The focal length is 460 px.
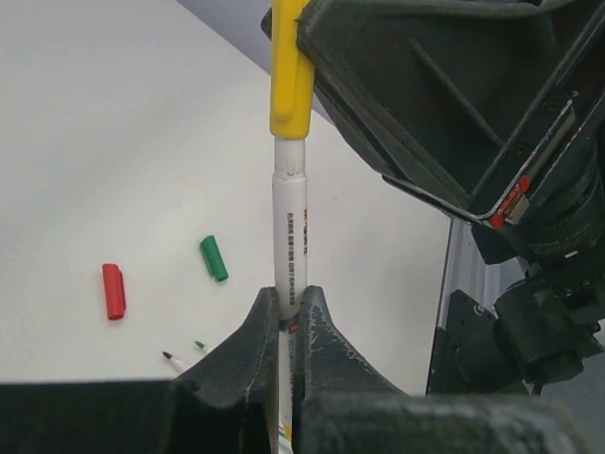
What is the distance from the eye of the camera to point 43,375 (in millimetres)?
287

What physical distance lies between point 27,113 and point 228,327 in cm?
24.9

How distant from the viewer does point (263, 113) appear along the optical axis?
1.891ft

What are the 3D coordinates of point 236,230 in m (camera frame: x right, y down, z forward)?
(-0.063, 0.003, 0.441)

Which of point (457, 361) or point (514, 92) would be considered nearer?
point (514, 92)

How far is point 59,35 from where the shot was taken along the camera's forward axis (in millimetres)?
463

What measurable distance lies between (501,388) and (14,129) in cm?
50.4

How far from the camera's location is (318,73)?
117 mm

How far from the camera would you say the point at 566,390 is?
0.581 metres

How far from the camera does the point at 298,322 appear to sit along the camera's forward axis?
12.8 cm

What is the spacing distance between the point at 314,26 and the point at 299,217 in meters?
0.051

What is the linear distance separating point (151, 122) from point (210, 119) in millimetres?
73

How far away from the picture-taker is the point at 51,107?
0.408m

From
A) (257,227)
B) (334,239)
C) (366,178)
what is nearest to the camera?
(257,227)

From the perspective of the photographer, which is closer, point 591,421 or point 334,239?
point 334,239

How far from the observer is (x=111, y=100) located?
0.451 metres

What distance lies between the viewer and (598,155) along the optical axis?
8.39 inches

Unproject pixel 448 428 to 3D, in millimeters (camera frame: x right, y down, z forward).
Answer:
(10, 14, 32)

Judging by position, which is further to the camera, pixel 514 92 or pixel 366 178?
pixel 366 178

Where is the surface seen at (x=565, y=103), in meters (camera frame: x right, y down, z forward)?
(0.086, -0.040, 0.144)

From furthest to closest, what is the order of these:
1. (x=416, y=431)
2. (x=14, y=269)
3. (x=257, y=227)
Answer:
(x=257, y=227) → (x=14, y=269) → (x=416, y=431)

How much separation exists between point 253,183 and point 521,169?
36.9 cm

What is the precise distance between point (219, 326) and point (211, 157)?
189 millimetres
